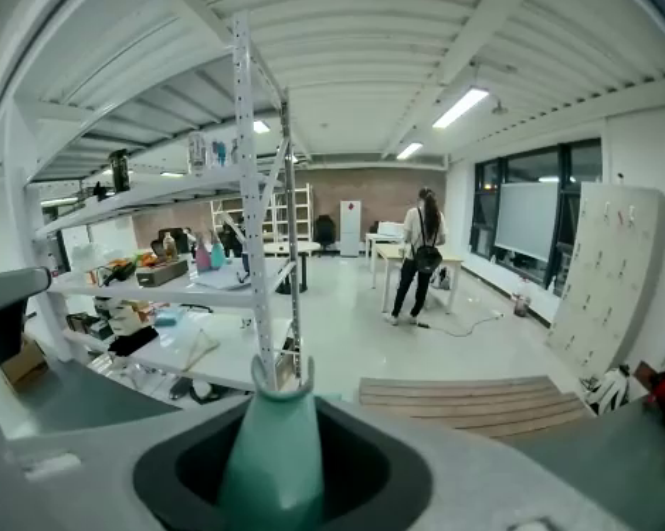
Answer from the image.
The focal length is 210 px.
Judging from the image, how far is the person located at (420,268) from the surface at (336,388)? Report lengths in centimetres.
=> About 147.5 centimetres, straight-line.
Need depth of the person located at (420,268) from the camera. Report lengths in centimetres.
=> That's 226.3 centimetres.
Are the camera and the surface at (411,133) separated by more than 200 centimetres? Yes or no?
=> yes
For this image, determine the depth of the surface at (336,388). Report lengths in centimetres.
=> Somewhere near 151.9 centimetres.
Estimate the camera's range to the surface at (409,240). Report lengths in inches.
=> Looks like 93.8 inches.
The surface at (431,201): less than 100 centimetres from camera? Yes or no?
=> no
